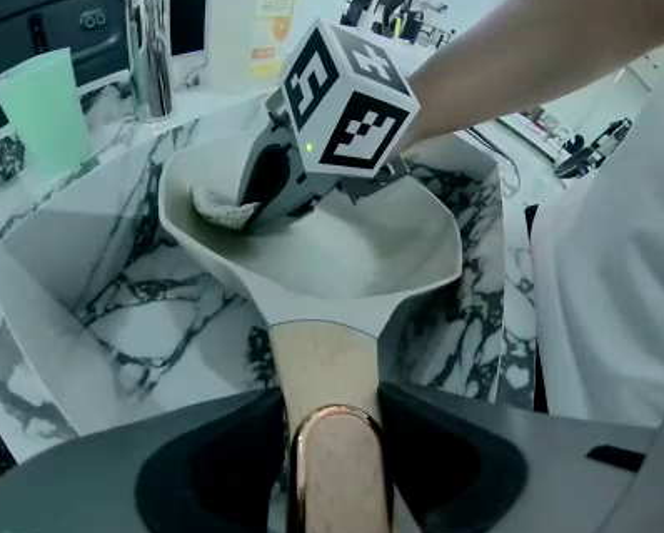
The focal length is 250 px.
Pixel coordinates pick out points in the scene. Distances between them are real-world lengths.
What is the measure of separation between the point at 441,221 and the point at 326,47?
0.222 metres

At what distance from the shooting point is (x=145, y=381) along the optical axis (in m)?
0.196

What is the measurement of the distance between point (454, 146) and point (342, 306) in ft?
0.909

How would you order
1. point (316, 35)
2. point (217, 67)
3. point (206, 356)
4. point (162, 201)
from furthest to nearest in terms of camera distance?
point (217, 67)
point (206, 356)
point (162, 201)
point (316, 35)

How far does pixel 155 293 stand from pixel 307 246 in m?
0.192

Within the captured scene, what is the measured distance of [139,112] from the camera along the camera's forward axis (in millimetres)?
201

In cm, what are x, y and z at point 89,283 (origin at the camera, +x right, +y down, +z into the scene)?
(-25.6, 1.8, 20.4)

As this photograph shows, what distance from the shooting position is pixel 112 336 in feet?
0.678

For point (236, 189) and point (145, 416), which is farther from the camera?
point (236, 189)

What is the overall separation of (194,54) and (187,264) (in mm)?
279

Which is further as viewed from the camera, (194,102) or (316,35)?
(194,102)

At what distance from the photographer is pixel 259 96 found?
0.296 metres

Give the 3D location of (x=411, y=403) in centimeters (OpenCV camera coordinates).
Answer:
(2.6, 4.4, 7.4)

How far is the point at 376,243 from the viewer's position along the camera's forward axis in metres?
0.346

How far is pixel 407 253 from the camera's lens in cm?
31.3

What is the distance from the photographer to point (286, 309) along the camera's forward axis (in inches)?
4.99

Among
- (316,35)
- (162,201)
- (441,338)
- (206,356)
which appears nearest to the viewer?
(316,35)

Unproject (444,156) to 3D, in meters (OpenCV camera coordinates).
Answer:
(0.151, -0.147, 0.308)

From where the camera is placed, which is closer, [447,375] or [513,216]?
[447,375]

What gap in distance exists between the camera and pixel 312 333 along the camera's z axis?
0.119 metres

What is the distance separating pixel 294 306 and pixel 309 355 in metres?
0.027

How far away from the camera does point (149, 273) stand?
0.836 ft

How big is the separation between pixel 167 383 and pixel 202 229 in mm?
158
